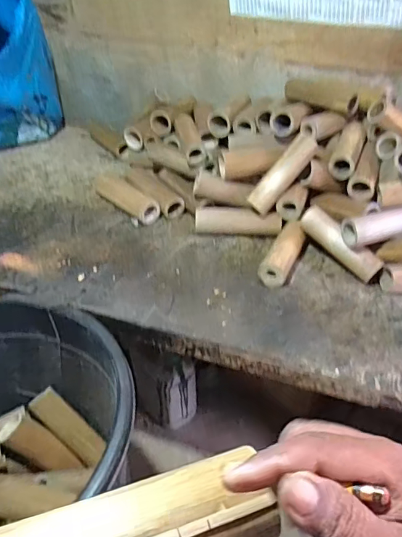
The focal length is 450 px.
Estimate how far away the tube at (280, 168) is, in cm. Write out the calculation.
Edge pixels: (314, 136), (253, 209)
True span ≈ 19.4 cm
Span in the image = √((314 − 253)² + (209 − 136)²) = 95 px
Distance from the camera = focal length × true span ÷ span in the image = 450 × 19.4 ÷ 95 = 91.9 cm
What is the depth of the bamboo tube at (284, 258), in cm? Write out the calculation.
Edge pixels: (298, 221), (268, 287)
True span ≈ 14.3 cm
Span in the image = √((298 − 268)² + (287 − 221)²) = 72 px
Distance from the camera = focal length × true span ÷ span in the image = 450 × 14.3 ÷ 72 = 89.4 cm
